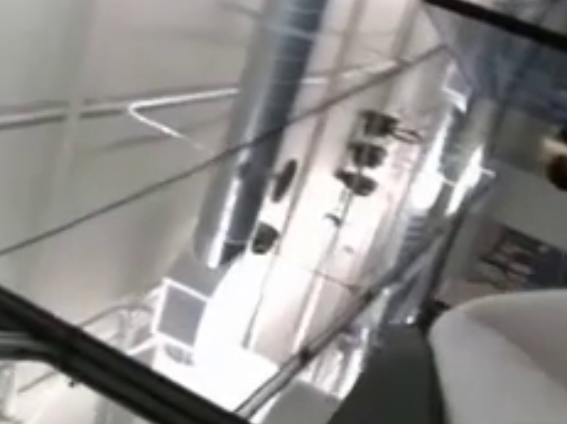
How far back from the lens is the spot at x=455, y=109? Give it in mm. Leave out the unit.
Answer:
3977
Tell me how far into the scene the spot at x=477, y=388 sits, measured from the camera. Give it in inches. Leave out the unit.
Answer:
3.2
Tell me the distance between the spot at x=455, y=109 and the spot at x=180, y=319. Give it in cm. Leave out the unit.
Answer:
180.0
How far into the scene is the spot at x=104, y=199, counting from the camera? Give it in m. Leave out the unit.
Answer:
2.692
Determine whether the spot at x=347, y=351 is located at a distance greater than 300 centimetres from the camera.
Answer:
yes
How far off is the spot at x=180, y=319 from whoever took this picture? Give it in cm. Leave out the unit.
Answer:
312.9
